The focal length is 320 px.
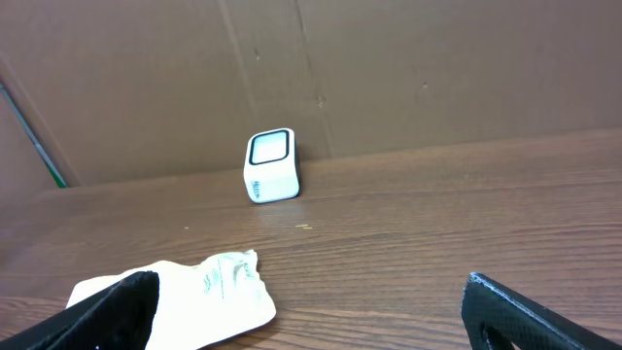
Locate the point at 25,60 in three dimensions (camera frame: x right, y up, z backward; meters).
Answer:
(-0.705, 0.282, -0.780)

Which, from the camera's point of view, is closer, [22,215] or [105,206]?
[105,206]

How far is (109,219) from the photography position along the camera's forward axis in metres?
0.64

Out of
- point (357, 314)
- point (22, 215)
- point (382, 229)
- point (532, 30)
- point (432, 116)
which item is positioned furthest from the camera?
point (22, 215)

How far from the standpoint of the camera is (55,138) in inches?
35.05

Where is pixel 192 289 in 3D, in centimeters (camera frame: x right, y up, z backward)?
(-12.6, -12.6, -34.4)

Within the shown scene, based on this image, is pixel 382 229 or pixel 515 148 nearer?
pixel 382 229

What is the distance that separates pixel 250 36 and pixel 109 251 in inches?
17.78

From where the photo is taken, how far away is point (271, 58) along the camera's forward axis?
0.60 metres

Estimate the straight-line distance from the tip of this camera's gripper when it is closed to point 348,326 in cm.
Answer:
23.0

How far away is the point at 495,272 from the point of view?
1.015ft

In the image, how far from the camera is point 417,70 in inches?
21.41

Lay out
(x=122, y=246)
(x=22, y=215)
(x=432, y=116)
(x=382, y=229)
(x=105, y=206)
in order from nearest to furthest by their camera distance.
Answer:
1. (x=382, y=229)
2. (x=122, y=246)
3. (x=432, y=116)
4. (x=105, y=206)
5. (x=22, y=215)

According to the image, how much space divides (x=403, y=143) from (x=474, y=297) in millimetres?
550

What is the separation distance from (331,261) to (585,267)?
247 millimetres

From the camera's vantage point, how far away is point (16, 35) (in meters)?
0.75

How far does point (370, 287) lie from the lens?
33.0 centimetres

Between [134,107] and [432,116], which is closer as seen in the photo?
[432,116]

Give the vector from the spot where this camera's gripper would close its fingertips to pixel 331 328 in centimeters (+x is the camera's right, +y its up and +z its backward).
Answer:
(2.2, -11.1, -20.1)

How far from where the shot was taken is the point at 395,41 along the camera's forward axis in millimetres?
531

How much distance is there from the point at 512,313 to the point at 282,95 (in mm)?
596

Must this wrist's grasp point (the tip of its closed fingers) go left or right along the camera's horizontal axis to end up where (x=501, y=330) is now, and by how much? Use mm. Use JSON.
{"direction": "right", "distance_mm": 47}

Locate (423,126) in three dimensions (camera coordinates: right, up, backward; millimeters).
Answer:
(214, 87, -587)

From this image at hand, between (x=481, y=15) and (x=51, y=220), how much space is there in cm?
94.5

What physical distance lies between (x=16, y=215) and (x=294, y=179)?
2.535ft

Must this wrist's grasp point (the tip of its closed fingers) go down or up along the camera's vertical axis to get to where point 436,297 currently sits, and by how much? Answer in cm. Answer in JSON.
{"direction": "down", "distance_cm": 8.4}

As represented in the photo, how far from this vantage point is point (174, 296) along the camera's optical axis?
0.34m
